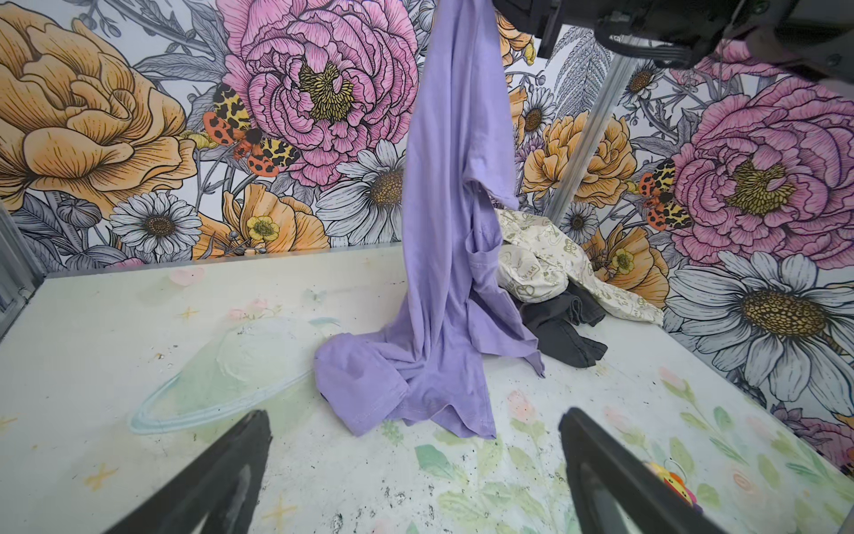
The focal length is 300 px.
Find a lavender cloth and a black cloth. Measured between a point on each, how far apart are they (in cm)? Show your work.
Lavender cloth: pixel (407, 371), depth ≈ 42.9 cm
Black cloth: pixel (549, 317), depth ≈ 54.6 cm
Difference across the image ≈ 26.1 cm
Depth difference = 54.6 − 42.9 = 11.7 cm
Total distance = √(difference across the image² + depth difference²) = √(26.1² + 11.7²) = 28.6 cm
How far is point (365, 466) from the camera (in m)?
0.356
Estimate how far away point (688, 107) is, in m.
0.658
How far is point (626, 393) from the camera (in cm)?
51.1
